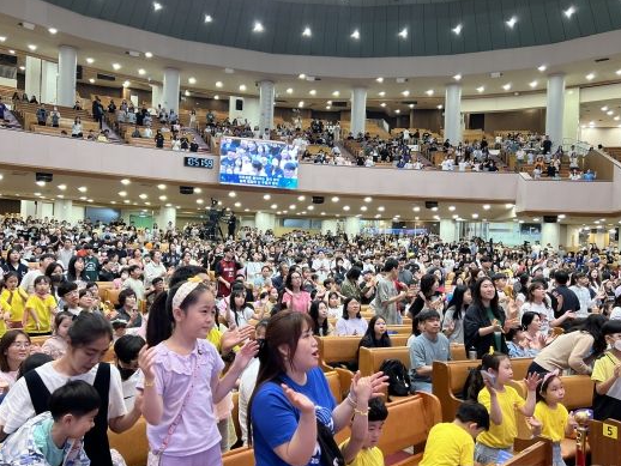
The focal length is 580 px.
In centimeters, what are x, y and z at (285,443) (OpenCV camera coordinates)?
(-9, 74, 201)

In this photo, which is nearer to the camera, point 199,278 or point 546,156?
point 199,278

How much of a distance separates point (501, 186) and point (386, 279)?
66.0 ft

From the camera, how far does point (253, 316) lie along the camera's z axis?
8.02 meters

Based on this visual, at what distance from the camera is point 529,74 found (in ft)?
97.3

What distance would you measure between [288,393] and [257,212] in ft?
101

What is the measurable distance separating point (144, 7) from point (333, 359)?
83.0 ft

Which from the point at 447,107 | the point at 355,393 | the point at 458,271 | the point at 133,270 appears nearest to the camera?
the point at 355,393

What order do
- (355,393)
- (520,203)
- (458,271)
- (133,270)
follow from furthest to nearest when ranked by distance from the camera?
(520,203) > (458,271) > (133,270) > (355,393)

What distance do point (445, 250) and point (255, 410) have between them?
2209 cm

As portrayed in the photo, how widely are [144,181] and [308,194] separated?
24.4ft

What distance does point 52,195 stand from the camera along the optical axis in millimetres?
28835

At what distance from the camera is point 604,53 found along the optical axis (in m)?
26.1

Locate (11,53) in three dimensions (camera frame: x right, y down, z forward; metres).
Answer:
(-14.82, -8.90, 28.57)

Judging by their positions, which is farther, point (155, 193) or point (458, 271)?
point (155, 193)

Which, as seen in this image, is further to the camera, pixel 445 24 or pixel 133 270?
pixel 445 24

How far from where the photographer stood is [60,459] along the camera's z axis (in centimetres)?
242

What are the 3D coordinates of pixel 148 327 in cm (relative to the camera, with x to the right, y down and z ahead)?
(-80, 47, 283)

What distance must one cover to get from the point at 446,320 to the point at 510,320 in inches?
27.6

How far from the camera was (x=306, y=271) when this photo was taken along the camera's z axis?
11.9 metres

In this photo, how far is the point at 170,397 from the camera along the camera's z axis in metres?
2.53

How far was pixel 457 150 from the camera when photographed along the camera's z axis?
2870 cm

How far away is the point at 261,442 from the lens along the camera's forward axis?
6.99ft
